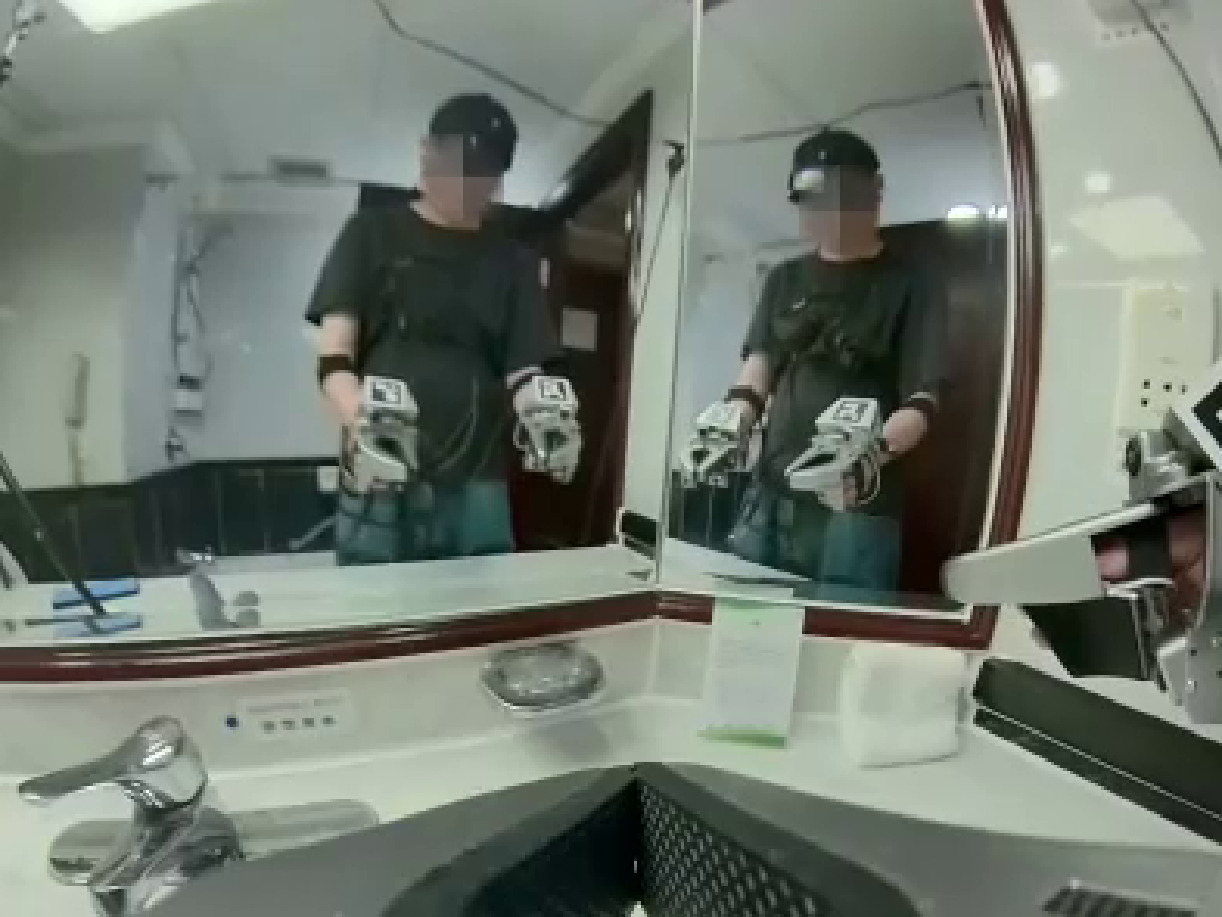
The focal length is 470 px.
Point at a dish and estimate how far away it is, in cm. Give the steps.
Pixel: (545, 672)
Opposite edges: (487, 687), (601, 670)
Size in the image = sqrt((601 - 487)^2 + (687 - 670)^2) = 115 px
True size: about 10.4 cm
Depth = focal length * true size / size in the image = 470 * 10.4 / 115 = 42.5 cm
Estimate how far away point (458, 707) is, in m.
0.416
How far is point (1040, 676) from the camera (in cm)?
39.2
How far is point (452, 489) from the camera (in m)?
0.946
